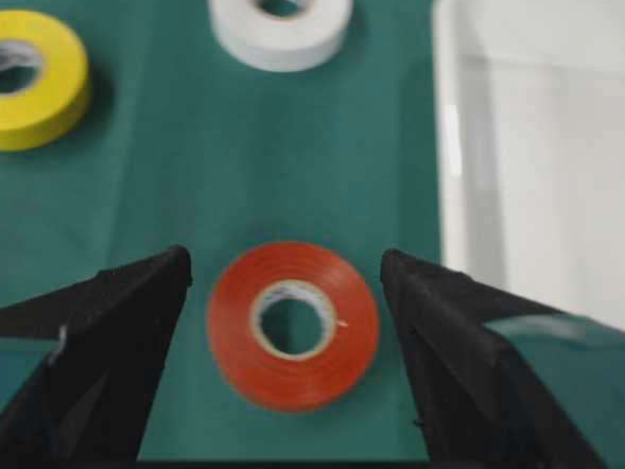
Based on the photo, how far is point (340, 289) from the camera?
1.010ft

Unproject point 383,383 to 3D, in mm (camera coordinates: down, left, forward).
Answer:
(67, -32, 310)

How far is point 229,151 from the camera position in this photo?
0.355 metres

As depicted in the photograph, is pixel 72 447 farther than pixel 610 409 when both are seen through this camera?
Yes

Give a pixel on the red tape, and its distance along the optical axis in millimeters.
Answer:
[292,376], 289 millimeters

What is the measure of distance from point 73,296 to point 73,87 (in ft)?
0.832

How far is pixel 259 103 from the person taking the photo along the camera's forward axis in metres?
0.370

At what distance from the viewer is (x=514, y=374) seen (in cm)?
8.3

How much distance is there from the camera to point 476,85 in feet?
1.264

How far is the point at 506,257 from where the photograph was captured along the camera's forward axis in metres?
0.341

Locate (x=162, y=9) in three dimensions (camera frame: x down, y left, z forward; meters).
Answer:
(-0.128, 0.085, 0.391)

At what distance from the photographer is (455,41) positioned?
13.76 inches

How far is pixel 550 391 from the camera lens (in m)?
0.080

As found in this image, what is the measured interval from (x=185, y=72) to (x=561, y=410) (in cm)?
32.9

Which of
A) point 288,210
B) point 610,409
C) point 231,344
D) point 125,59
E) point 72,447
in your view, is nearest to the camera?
point 610,409

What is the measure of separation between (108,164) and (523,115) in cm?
22.3

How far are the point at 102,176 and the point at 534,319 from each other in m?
0.280

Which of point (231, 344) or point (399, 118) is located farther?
point (399, 118)

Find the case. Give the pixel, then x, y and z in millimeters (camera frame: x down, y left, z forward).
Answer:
(549, 136), at (-53, -129, 376)
